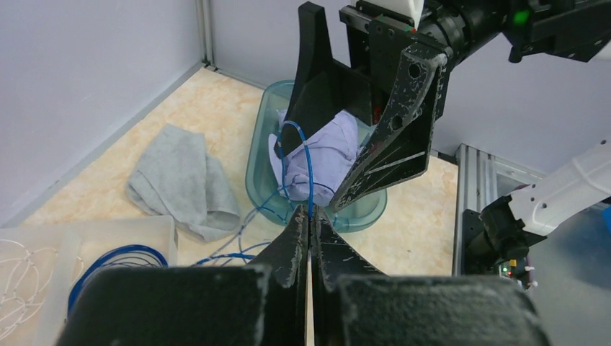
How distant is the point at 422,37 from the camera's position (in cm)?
17.5

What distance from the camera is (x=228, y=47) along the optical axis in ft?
2.781

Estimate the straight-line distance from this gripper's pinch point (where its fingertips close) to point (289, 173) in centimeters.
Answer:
44.7

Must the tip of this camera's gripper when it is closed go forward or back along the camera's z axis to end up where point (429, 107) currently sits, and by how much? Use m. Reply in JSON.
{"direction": "forward", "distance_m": 0.042}

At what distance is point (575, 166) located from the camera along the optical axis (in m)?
0.426

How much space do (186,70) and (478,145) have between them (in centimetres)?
78.3

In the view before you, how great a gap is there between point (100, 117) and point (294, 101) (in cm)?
53.9

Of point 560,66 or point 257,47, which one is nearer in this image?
point 560,66

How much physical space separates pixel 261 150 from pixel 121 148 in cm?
28.3

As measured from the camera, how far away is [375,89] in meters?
0.241

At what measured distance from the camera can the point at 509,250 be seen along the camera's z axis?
501mm

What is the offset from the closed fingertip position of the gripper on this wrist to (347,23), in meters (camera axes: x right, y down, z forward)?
(0.027, -0.126, 0.073)

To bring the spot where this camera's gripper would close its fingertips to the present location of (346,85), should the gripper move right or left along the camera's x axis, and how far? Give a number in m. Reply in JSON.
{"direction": "right", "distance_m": 0.031}

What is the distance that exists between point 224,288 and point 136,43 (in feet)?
2.436

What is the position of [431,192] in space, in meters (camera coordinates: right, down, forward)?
(0.270, 0.042, 0.692)

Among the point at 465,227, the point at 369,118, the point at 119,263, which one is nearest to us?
the point at 369,118

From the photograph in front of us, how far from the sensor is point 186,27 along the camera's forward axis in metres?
0.756

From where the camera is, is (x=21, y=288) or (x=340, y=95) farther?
(x=21, y=288)

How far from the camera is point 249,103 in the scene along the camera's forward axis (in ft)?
2.517

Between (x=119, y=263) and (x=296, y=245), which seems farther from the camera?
(x=119, y=263)

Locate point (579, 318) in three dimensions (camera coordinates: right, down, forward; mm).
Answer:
(488, 265, 559)

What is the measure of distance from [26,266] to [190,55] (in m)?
0.583

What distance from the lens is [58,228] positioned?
48.1 centimetres

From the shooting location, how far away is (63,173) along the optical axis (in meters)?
0.563

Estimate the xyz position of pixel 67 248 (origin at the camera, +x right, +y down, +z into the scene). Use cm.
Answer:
(-37.4, 11.6, 47.3)

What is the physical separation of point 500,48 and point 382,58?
1.864ft

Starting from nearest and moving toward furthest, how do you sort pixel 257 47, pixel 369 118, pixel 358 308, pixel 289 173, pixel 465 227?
pixel 358 308 → pixel 369 118 → pixel 289 173 → pixel 465 227 → pixel 257 47
